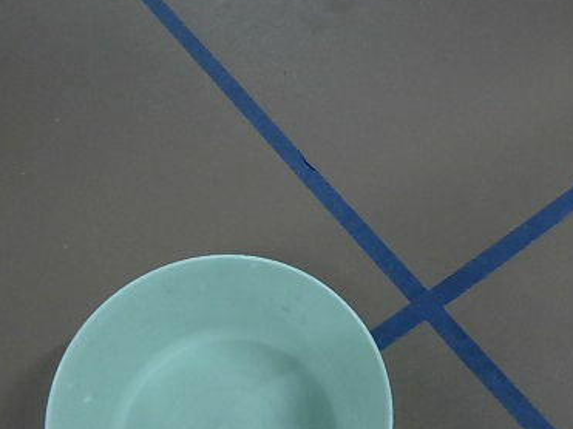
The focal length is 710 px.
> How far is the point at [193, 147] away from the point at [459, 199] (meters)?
0.137
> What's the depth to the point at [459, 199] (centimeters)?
34.8
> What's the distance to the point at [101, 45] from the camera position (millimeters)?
414
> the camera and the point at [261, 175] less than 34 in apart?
yes
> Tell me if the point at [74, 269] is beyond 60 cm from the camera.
no
